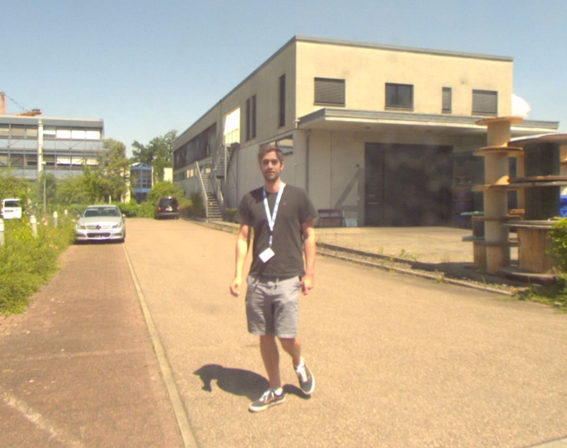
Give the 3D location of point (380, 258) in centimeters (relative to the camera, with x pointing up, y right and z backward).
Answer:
(-84, 232, -1222)

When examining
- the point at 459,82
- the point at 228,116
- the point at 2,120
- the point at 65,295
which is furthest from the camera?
the point at 2,120

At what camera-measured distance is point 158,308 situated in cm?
713

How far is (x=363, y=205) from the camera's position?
24.4 m

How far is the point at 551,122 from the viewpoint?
79.1ft

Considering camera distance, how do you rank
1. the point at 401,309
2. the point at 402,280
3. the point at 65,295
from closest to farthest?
the point at 401,309 → the point at 65,295 → the point at 402,280

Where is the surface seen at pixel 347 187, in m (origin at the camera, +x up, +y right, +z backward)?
(1.82, 2.99, -24.05)

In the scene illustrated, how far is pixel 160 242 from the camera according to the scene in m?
18.9

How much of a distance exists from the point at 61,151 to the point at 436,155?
39215 millimetres

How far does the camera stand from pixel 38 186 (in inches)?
1588

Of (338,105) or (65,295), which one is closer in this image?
(65,295)

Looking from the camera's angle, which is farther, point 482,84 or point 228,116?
point 228,116

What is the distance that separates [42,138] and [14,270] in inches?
1845

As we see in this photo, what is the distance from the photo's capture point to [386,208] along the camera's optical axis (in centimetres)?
2522

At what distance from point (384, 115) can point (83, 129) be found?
3901 centimetres

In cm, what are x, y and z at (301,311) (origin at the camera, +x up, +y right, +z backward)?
(-60, 10, -337)

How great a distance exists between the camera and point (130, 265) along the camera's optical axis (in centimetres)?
1212

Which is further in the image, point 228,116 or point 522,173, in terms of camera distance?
point 228,116

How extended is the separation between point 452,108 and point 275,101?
30.1 ft

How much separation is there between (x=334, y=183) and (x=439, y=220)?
6569 mm

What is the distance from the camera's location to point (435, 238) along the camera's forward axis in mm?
18766

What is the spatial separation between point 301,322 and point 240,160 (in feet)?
98.1

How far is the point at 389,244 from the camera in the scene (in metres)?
16.2
